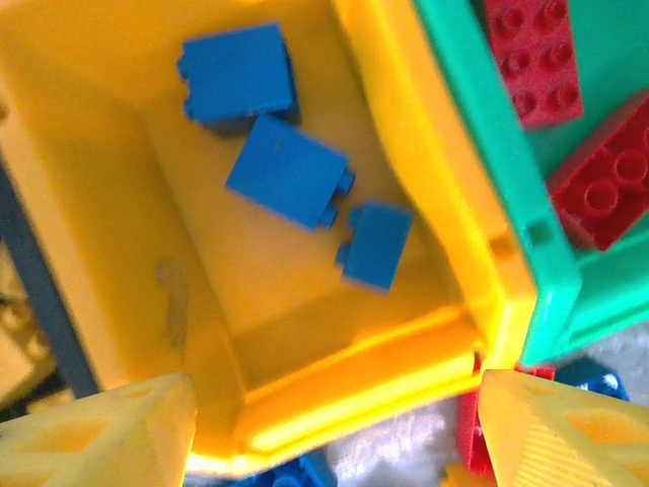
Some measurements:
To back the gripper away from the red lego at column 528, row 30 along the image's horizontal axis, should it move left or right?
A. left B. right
A.
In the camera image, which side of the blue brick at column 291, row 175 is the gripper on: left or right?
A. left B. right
B.
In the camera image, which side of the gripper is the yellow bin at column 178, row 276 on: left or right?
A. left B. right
A.
